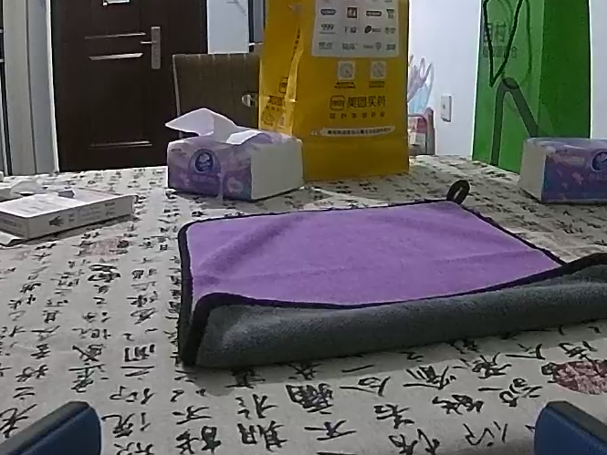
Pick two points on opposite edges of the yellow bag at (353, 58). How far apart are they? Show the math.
Real span ≈ 19.3 cm
Edges: (260, 58), (407, 59)
Span in the image = √((407 − 260)² + (59 − 58)²) = 147 px
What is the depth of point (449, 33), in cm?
217.8
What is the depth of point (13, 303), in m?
0.438
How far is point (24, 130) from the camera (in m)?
4.120
